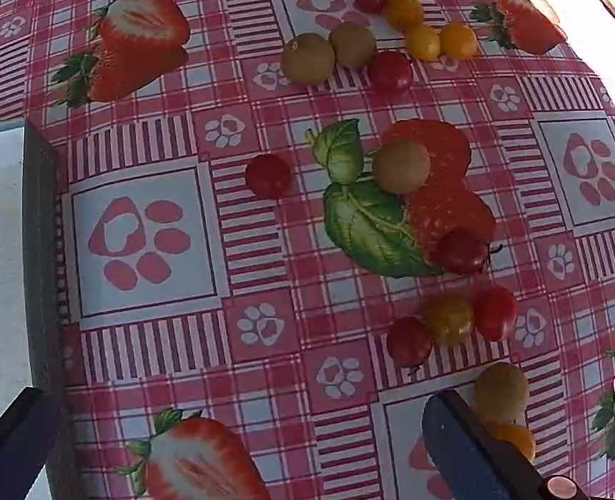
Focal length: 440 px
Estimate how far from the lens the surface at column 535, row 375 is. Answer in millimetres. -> Somewhere near 188 mm.
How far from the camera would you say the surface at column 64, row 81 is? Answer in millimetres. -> It's 206 mm away.
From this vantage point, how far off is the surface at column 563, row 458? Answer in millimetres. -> Somewhere near 180 mm.
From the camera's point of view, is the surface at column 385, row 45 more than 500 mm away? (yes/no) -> no
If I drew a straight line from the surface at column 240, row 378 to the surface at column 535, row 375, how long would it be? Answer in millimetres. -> roughly 140 mm
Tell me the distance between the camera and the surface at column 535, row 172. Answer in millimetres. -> It's roughly 212 mm from the lens.
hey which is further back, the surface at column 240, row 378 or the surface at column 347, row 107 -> The surface at column 347, row 107 is deeper.
